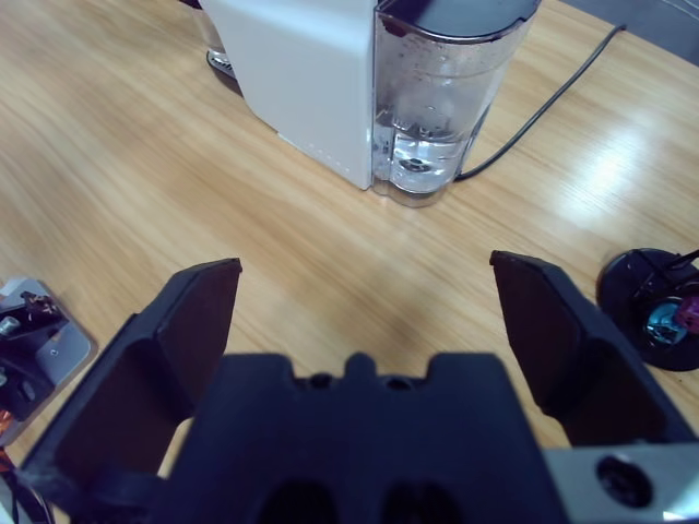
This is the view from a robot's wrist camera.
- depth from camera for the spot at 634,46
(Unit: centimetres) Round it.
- 40 centimetres
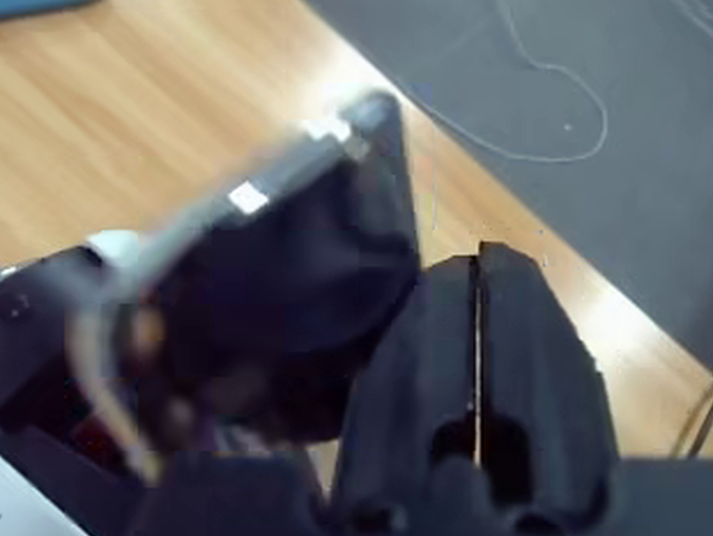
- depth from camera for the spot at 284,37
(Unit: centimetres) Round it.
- 55 centimetres
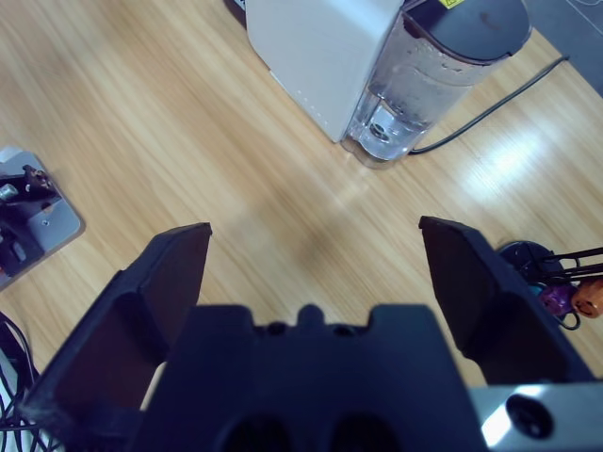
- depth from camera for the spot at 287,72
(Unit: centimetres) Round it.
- 32 centimetres
